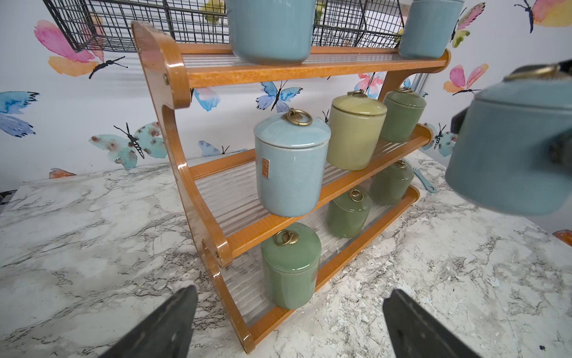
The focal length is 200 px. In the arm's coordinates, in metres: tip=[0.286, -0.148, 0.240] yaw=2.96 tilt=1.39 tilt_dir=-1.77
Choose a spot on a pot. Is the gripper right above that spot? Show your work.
Pot: at (509, 170)
Spot straight below the gripper: below the picture
Offset right in the picture ≈ 0.150 m
Offset up in the picture ≈ 0.070 m
Picture right, in the arm's axes = (cos(yaw), sin(yaw)) = (cos(2.96), sin(2.96)) = (-0.984, 0.181)
Picture up, in the arm's axes = (-sin(yaw), cos(yaw)) = (-0.181, -0.984)
Move = offset right * picture right + offset up * picture up = 0.150 * (-0.984, 0.181) + 0.070 * (-0.181, -0.984) = (-0.160, -0.042) m
Target = tip + move = (0.286, -0.148) + (-0.160, -0.042) = (0.126, -0.190) m
Length of the move = sqrt((-0.160)^2 + (-0.042)^2) = 0.165 m
Lined up (within 0.02 m)? 0.165 >= 0.02, so no
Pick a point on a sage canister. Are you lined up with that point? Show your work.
Sage canister: at (293, 249)
Spot straight below the gripper: below the picture
Offset right in the picture ≈ 0.019 m
Offset up in the picture ≈ 0.107 m
Picture right, in the arm's axes = (cos(yaw), sin(yaw)) = (cos(2.96), sin(2.96)) = (-0.984, 0.181)
Picture up, in the arm's axes = (-sin(yaw), cos(yaw)) = (-0.181, -0.984)
Move = offset right * picture right + offset up * picture up = 0.019 * (-0.984, 0.181) + 0.107 * (-0.181, -0.984) = (-0.038, -0.102) m
Target = tip + move = (0.286, -0.148) + (-0.038, -0.102) = (0.248, -0.250) m
Length of the move = sqrt((-0.038)^2 + (-0.102)^2) = 0.109 m
Lined up (within 0.02 m)? 0.109 >= 0.02, so no
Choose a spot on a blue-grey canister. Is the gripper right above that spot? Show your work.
Blue-grey canister: at (290, 138)
Spot straight below the gripper: below the picture
Offset right in the picture ≈ 0.000 m
Offset up in the picture ≈ 0.119 m
Picture right, in the arm's axes = (cos(yaw), sin(yaw)) = (cos(2.96), sin(2.96)) = (-0.984, 0.181)
Picture up, in the arm's axes = (-sin(yaw), cos(yaw)) = (-0.181, -0.984)
Move = offset right * picture right + offset up * picture up = 0.000 * (-0.984, 0.181) + 0.119 * (-0.181, -0.984) = (-0.022, -0.117) m
Target = tip + move = (0.286, -0.148) + (-0.022, -0.117) = (0.264, -0.265) m
Length of the move = sqrt((-0.022)^2 + (-0.117)^2) = 0.119 m
Lined up (within 0.02 m)? 0.119 >= 0.02, so no
